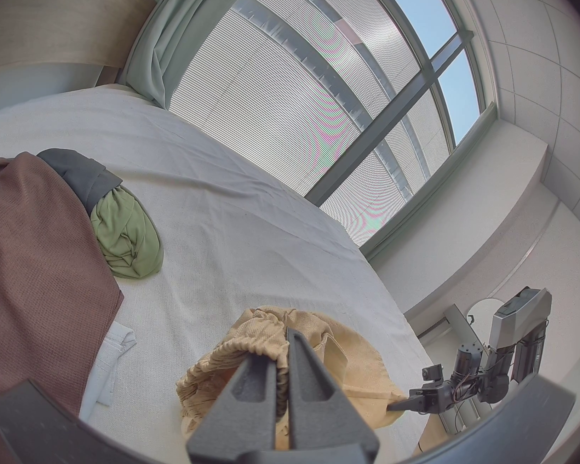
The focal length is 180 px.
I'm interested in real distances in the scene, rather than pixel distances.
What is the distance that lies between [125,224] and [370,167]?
1680mm

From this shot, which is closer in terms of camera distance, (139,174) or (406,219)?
(139,174)

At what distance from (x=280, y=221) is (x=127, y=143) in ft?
1.773

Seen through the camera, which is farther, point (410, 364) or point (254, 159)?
point (254, 159)

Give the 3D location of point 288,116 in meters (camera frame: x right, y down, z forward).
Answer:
(-0.001, -0.760, 1.094)

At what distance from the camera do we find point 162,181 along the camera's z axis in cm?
34.5

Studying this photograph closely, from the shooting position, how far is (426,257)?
167.3 cm

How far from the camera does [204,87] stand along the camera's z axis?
0.796 metres

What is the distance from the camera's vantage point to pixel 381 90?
1149 mm

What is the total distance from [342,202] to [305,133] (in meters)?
0.700

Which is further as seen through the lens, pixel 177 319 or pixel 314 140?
pixel 314 140

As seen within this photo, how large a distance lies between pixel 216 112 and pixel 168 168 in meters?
0.765

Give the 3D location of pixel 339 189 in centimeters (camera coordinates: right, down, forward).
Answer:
(42.2, -36.3, 152.7)

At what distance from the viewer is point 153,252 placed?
0.676 ft

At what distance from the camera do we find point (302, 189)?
1531mm

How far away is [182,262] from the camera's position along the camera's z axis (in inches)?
10.25

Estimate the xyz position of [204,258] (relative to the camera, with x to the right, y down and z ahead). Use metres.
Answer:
(-0.150, 0.046, 0.300)

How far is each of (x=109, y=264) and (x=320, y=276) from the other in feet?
1.731

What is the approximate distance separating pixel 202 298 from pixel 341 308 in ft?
1.326

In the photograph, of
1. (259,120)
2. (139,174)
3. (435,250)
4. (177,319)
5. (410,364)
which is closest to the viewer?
(177,319)

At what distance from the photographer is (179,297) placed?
21.6 cm

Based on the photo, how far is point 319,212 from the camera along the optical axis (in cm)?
138.3

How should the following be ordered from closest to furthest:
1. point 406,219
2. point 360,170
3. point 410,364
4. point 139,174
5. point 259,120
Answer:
point 139,174 → point 410,364 → point 259,120 → point 360,170 → point 406,219
